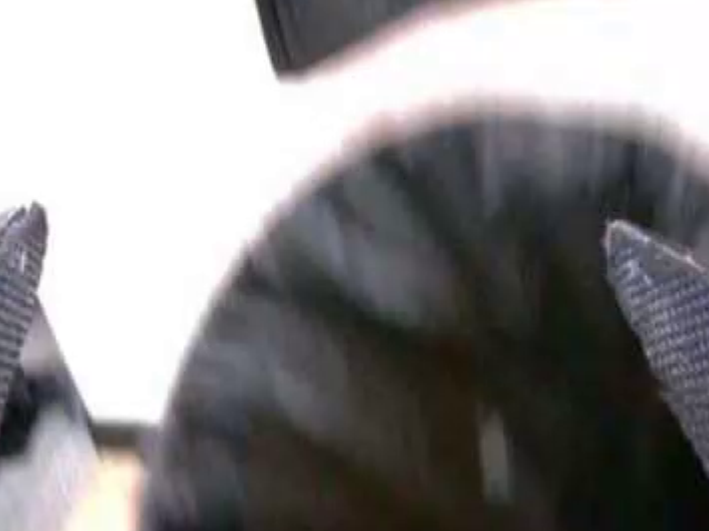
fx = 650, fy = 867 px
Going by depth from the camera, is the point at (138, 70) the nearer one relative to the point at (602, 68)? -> Nope
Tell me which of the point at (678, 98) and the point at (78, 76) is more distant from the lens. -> The point at (78, 76)
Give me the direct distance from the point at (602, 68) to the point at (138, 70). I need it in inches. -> 15.7 inches
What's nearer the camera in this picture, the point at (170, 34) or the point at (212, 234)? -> The point at (170, 34)
